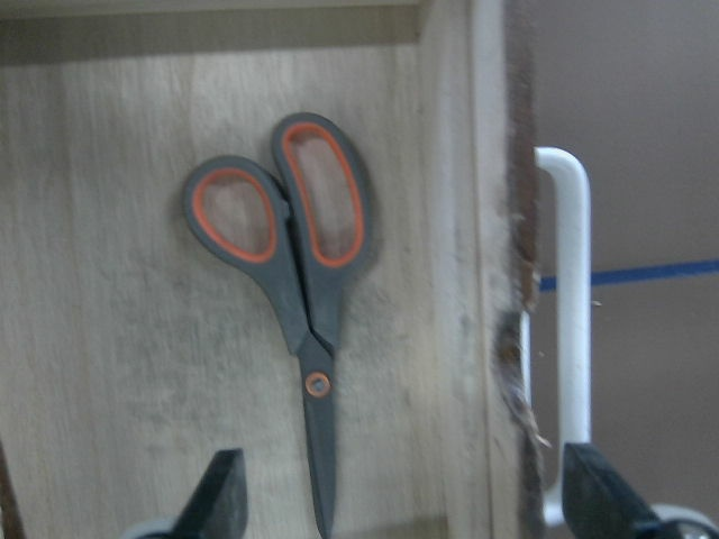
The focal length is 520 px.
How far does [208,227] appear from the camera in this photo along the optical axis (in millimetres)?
221

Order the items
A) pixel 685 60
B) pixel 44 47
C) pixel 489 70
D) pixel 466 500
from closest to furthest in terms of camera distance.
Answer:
pixel 489 70
pixel 44 47
pixel 466 500
pixel 685 60

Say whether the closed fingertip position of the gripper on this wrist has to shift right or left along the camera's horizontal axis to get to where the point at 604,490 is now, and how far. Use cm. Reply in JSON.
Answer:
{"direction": "right", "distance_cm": 4.4}

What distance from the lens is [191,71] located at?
217mm

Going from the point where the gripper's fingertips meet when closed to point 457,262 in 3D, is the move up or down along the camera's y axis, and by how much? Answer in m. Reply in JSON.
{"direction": "up", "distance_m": 0.061}

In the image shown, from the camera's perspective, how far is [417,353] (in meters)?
0.246

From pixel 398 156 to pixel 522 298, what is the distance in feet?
0.290

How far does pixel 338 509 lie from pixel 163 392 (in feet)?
0.324

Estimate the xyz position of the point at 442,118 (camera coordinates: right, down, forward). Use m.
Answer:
(0.034, -0.063, 0.216)

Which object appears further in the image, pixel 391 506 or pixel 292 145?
pixel 391 506

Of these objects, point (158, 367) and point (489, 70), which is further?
point (158, 367)

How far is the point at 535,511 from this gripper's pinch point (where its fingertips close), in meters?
0.070

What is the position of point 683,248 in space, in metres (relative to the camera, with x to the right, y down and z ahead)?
(0.226, -0.016, 0.364)

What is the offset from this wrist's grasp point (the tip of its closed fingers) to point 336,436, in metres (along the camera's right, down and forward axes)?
(-0.024, 0.020, 0.083)

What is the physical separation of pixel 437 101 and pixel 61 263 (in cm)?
17.1

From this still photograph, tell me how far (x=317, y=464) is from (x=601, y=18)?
0.328 meters

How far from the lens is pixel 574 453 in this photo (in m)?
0.137

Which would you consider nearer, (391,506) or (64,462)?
(64,462)

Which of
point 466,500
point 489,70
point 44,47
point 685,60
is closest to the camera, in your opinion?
point 489,70

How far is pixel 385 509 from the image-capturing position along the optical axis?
251mm

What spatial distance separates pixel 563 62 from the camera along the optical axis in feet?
1.130

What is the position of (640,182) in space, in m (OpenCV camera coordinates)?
(0.192, -0.061, 0.357)

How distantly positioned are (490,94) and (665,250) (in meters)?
0.250

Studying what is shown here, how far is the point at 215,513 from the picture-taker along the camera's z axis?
0.383ft

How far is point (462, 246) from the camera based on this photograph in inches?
8.39

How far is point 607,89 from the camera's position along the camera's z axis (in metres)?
0.348
